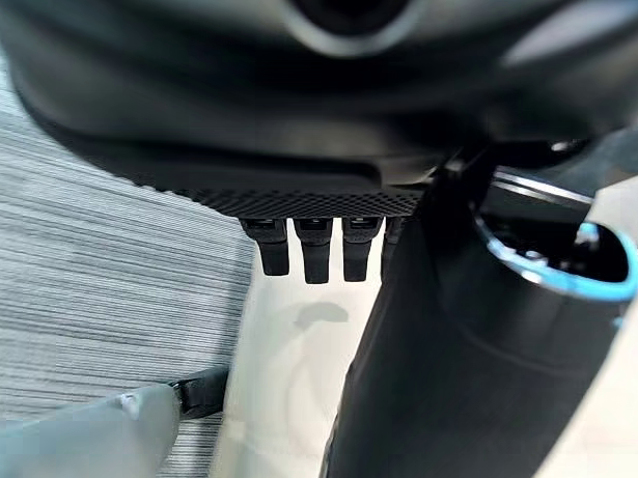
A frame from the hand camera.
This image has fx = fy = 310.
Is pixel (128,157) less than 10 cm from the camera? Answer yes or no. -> yes
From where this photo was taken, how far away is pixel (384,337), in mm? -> 73 mm
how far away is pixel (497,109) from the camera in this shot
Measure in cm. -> 5.1 cm
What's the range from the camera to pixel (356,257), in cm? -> 14.3 cm
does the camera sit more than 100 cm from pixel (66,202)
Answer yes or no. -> no
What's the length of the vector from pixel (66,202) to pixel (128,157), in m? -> 0.699 m
